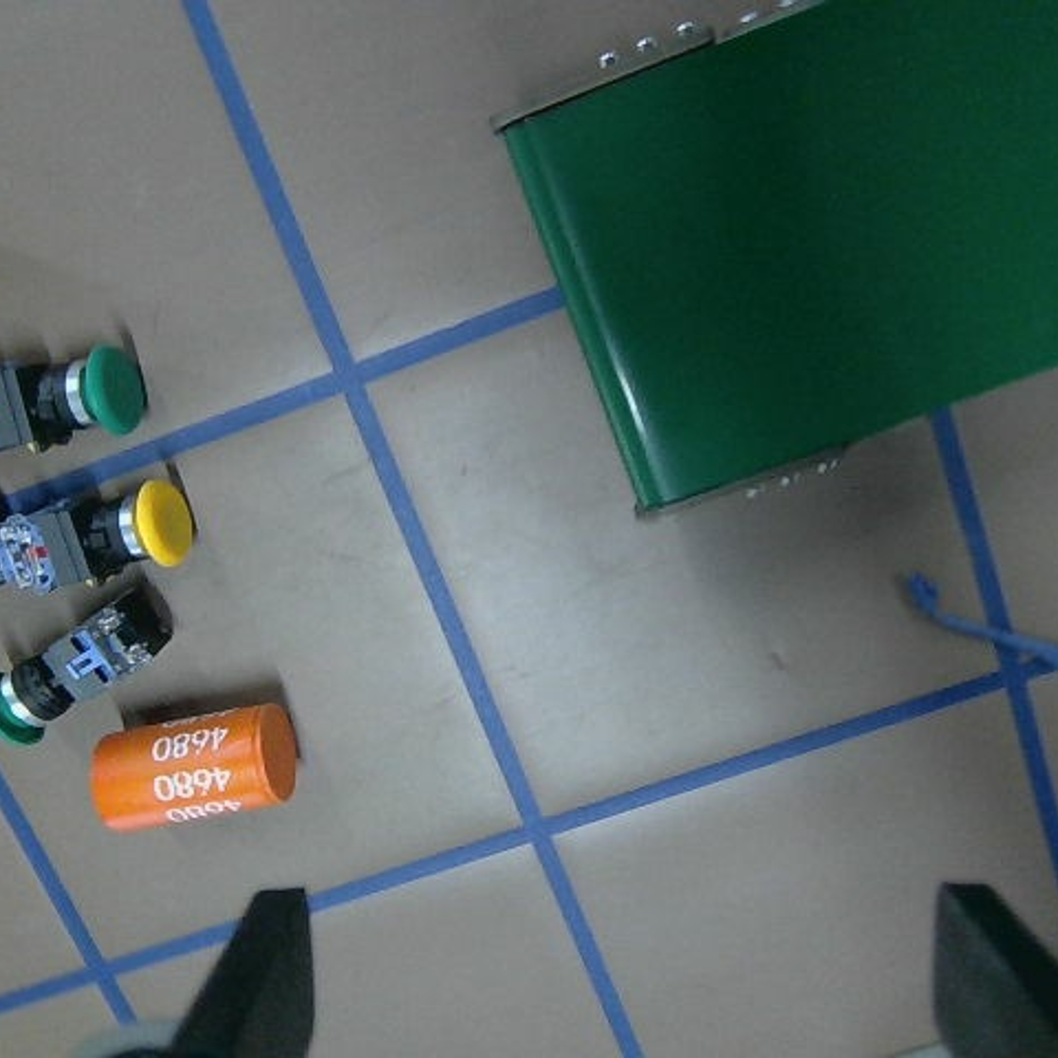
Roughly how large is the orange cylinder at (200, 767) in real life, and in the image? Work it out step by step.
True size ≈ 8.7 cm
Edge pixels: (92, 788), (295, 749)
Apparent size = √((295 − 92)² + (788 − 749)²) = 207 px
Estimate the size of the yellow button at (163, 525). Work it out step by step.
True size ≈ 3.6 cm
Edge pixels: (163, 481), (163, 565)
Apparent size = 565 − 481 = 84 px
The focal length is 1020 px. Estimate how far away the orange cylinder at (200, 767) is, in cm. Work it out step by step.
Distance from the camera = focal length × true size ÷ apparent size = 1020 × 8.7 ÷ 207 = 42.9 cm
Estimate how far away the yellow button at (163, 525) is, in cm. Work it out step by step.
Distance from the camera = focal length × true size ÷ apparent size = 1020 × 3.6 ÷ 84 = 43.7 cm
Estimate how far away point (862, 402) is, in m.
0.372
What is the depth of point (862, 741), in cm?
48.2
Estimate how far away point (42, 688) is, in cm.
43.4
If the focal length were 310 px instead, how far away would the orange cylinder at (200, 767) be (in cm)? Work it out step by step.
Distance from the camera = focal length × true size ÷ apparent size = 310 × 8.7 ÷ 207 = 13.0 cm
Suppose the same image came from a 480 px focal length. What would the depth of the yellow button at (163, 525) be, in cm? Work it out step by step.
Distance from the camera = focal length × true size ÷ apparent size = 480 × 3.6 ÷ 84 = 20.6 cm
